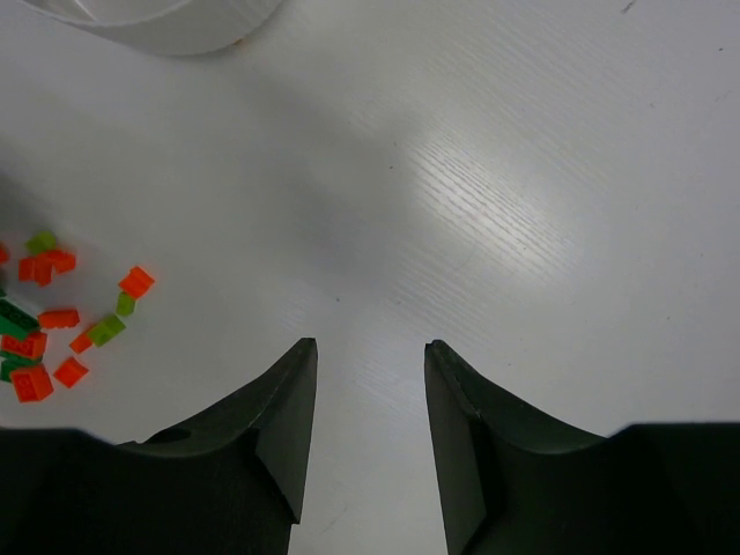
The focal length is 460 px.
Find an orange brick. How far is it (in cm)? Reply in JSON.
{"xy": [31, 382], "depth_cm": 31.9}
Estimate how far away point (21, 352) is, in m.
0.317
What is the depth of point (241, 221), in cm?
29.5
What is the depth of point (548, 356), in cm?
31.7
